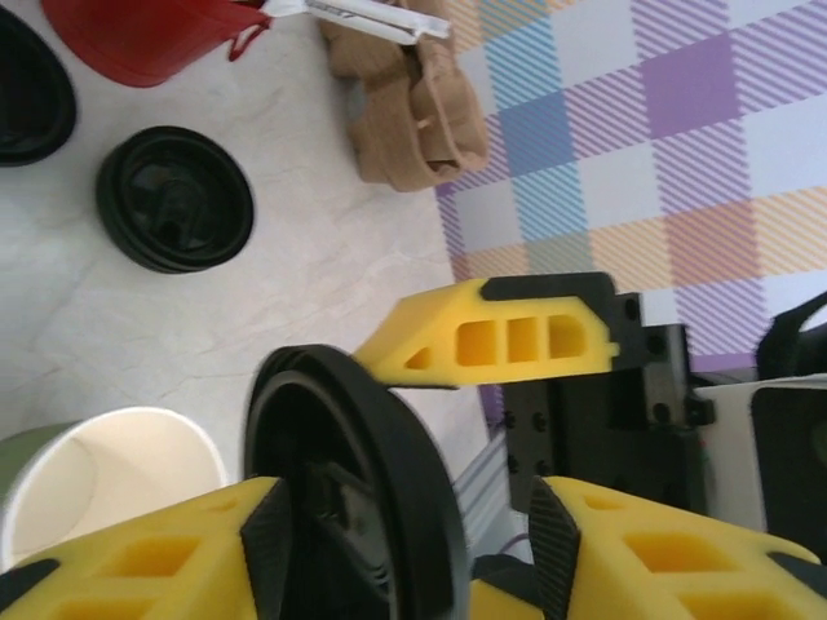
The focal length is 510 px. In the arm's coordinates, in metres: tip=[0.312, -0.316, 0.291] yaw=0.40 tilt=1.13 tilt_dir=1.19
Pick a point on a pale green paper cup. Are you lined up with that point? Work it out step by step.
Pale green paper cup: pixel (75, 478)
Where the gripper would land, going straight down: (409, 503)
Offset right in the image ≈ 0.061 m (as if seen from straight overhead; perspective puts the point's pixel left of the landing spot)
Offset up in the image ≈ -0.009 m (as if seen from straight overhead; perspective puts the point's pixel above the landing spot)
Image right, in the arm's axes = (cos(yaw), sin(yaw)) = (cos(0.40), sin(0.40)) = (0.921, 0.389)
Image up, in the arm's axes = (-sin(yaw), cos(yaw)) = (-0.389, 0.921)
Move = offset right · image right + offset up · image up = 0.061 · (0.921, 0.389) + (-0.009) · (-0.389, 0.921) = (0.060, 0.015) m
Target = tip + move = (0.312, -0.316) + (0.060, 0.015) = (0.372, -0.301) m
Length of the move = √(0.060² + 0.015²) = 0.062 m
Lined up (within 0.02 m)? 0.062 ≥ 0.02, so no
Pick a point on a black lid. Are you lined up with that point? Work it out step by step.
Black lid: pixel (173, 194)
Where the gripper would land, going straight down: (409, 503)
Offset right in the image ≈ 0.079 m (as if seen from straight overhead; perspective puts the point's pixel left of the landing spot)
Offset up in the image ≈ 0.164 m
Image right, in the arm's axes = (cos(yaw), sin(yaw)) = (cos(0.40), sin(0.40)) = (0.921, 0.389)
Image up, in the arm's axes = (-sin(yaw), cos(yaw)) = (-0.389, 0.921)
Move = offset right · image right + offset up · image up = 0.079 · (0.921, 0.389) + 0.164 · (-0.389, 0.921) = (0.009, 0.182) m
Target = tip + move = (0.312, -0.316) + (0.009, 0.182) = (0.321, -0.134) m
Length of the move = √(0.009² + 0.182²) = 0.182 m
Lined up (within 0.02 m)? 0.182 ≥ 0.02, so no
